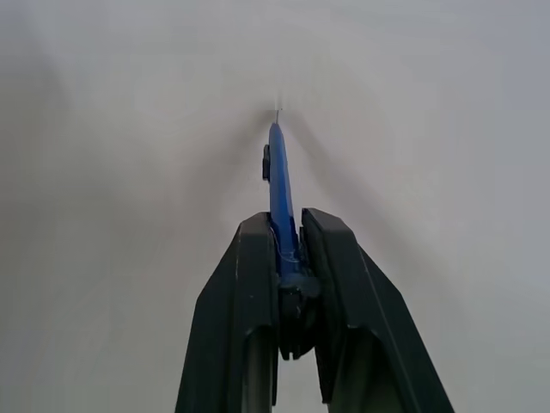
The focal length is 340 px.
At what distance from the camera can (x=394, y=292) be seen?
64 mm

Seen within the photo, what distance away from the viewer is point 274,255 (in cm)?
7.2

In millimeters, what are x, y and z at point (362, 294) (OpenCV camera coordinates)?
(17, 16, 61)

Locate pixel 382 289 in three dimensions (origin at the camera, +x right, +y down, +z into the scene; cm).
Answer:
(2.2, 1.6, 6.4)

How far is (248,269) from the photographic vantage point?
0.216ft

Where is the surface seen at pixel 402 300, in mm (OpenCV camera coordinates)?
(26, 18, 64)

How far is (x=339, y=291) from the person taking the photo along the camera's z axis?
6.2cm

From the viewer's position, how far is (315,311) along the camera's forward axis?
6.6 cm

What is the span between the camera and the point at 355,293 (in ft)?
0.201

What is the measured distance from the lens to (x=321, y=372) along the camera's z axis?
0.065 m

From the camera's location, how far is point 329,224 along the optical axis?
3.14 inches

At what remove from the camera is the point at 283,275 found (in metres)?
0.071

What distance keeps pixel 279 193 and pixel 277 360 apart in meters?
0.050

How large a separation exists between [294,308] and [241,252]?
0.051ft
